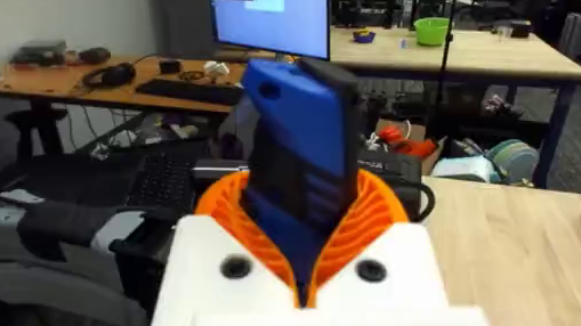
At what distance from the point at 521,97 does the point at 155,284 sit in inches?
155.67

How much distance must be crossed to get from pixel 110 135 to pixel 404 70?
2014 mm

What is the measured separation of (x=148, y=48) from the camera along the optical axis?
10.024ft

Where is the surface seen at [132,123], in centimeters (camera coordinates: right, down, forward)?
(-115.8, -29.1, 305.7)

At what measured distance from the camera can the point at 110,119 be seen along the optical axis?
9.508 ft

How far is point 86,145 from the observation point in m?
2.716

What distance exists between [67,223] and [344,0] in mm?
2590

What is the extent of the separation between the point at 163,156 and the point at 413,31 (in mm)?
2142

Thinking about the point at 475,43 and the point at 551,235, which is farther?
the point at 475,43

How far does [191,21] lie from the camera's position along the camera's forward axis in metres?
2.998

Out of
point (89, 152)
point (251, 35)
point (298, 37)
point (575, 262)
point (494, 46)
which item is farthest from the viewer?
point (89, 152)

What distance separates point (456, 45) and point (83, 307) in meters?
2.368

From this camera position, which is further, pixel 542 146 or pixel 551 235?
pixel 542 146

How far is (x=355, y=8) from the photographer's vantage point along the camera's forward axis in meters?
2.666

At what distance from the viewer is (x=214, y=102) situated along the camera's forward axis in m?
1.473

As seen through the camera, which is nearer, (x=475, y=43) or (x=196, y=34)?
(x=475, y=43)

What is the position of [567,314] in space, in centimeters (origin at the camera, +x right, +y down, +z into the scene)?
(36.9, 20.1, 56.1)

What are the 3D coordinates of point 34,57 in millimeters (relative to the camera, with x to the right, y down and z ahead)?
(-1208, -500, 1950)

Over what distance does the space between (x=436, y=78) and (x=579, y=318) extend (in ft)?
5.235

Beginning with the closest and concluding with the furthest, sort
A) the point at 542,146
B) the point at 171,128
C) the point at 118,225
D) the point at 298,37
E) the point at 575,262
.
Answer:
the point at 118,225, the point at 575,262, the point at 298,37, the point at 542,146, the point at 171,128

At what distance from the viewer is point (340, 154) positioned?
149 millimetres

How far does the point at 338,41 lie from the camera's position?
2.353 m

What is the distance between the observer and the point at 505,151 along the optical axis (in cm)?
103.2
